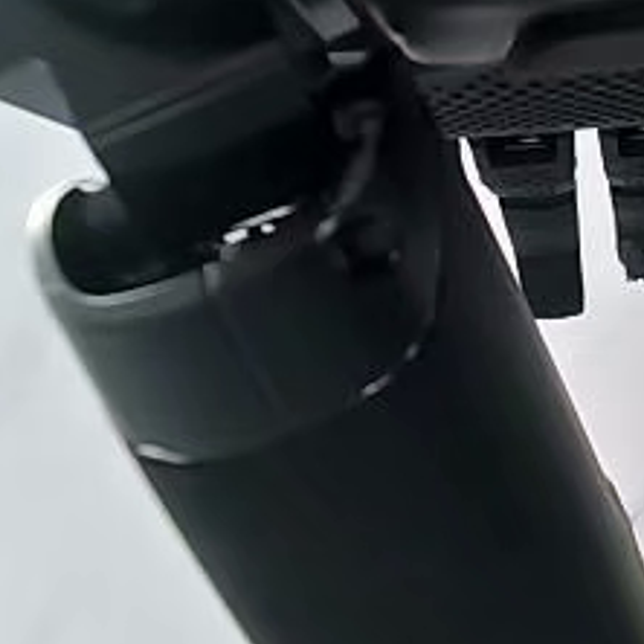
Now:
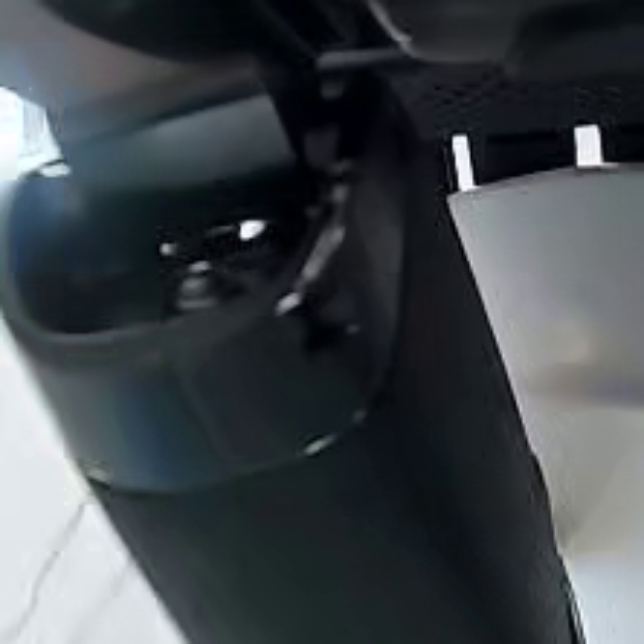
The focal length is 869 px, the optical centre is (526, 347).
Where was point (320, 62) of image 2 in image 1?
on the gripper
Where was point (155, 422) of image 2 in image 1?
on the gripper
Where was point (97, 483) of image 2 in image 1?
on the gripper
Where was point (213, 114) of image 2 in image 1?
moved
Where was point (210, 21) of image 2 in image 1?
on the gripper
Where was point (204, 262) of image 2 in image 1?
on the gripper
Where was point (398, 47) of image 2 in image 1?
on the gripper
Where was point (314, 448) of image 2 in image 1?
on the gripper
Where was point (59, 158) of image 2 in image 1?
on the gripper
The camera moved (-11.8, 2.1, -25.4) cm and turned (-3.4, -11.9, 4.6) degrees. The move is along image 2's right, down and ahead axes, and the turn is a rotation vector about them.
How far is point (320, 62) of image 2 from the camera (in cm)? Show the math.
Match in image 1: it moves with the camera, so can't triangulate
Depth by eye ≈ 5.7 cm
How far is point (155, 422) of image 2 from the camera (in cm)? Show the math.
Match in image 1: it moves with the camera, so can't triangulate
Depth by eye ≈ 5.5 cm
